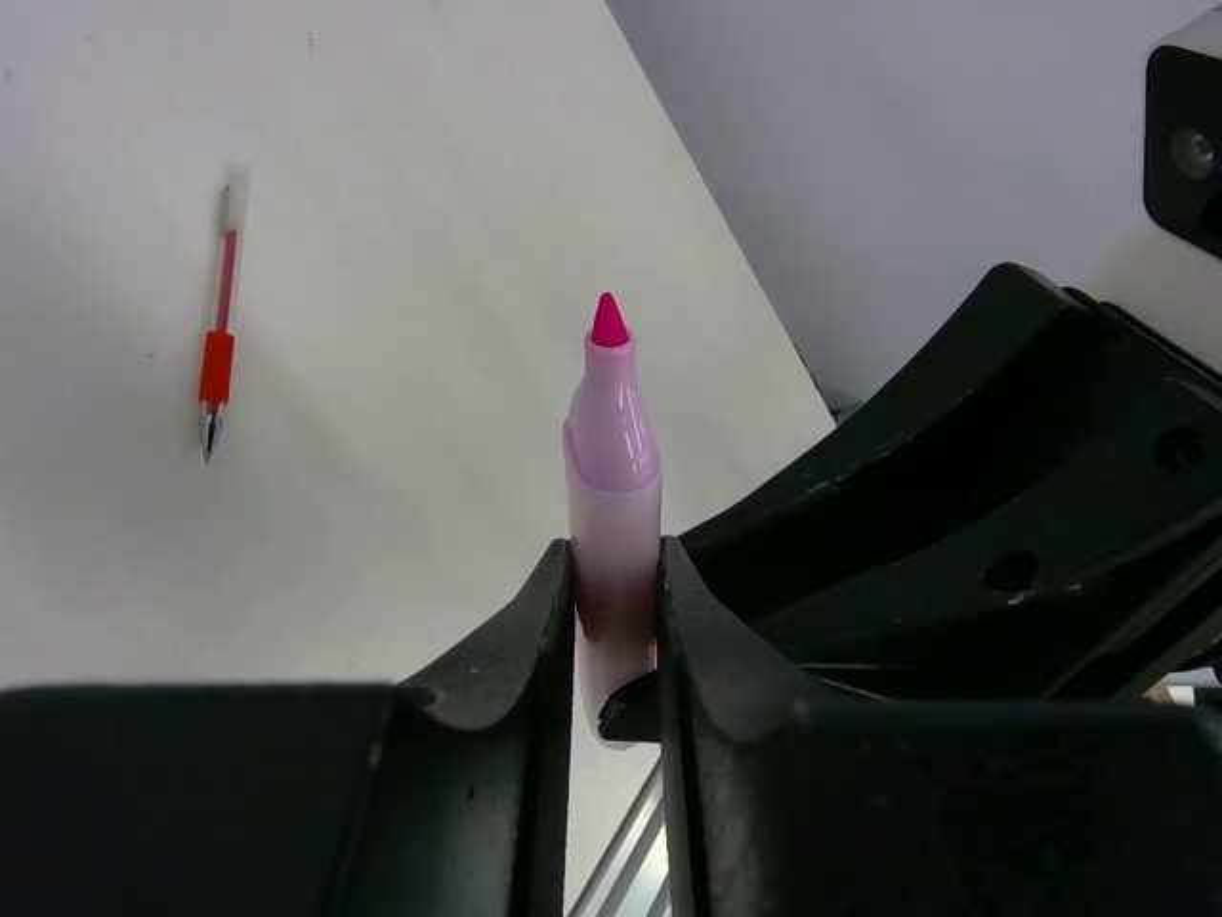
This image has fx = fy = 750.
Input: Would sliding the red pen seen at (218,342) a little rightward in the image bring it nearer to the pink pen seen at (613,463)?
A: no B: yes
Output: B: yes
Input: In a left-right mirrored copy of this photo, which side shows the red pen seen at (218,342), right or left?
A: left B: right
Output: B: right
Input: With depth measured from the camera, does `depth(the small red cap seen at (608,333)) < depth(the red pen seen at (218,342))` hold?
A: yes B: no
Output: A: yes
